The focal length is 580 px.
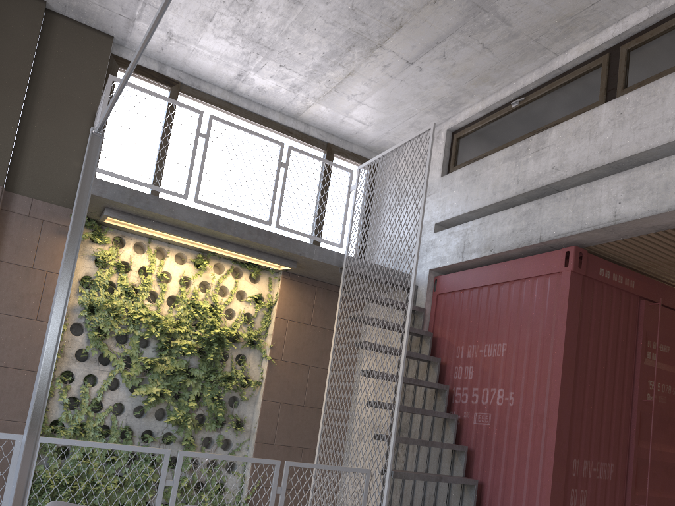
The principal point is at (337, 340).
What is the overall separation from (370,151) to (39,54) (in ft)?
13.4

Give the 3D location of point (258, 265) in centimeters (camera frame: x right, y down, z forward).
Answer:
(-95, -89, 692)

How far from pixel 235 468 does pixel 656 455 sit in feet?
14.7

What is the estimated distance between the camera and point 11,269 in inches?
222

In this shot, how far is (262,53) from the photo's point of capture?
6.17 meters

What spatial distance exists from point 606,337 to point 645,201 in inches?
53.0

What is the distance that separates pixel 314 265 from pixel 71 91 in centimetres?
310

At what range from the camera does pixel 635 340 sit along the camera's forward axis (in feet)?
18.1

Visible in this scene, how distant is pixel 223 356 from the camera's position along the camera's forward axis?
23.0 ft

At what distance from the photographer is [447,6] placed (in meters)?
5.11

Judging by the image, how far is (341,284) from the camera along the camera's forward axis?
633 cm

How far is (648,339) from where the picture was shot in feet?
18.4

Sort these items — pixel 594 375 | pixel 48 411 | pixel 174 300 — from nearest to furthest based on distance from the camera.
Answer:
pixel 594 375 → pixel 48 411 → pixel 174 300

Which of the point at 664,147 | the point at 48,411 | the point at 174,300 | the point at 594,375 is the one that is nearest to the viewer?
the point at 664,147

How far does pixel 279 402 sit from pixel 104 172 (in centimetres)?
316

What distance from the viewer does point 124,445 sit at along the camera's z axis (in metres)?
4.11

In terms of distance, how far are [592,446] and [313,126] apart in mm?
5155

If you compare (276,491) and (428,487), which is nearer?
(276,491)

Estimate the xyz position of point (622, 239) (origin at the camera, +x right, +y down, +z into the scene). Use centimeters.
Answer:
(246, -87, 498)

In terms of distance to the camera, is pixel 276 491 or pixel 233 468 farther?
pixel 233 468

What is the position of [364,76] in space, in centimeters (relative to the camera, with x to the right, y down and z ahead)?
(30, -288, 632)

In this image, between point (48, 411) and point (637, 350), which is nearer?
point (637, 350)

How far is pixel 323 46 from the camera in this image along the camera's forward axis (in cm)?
591
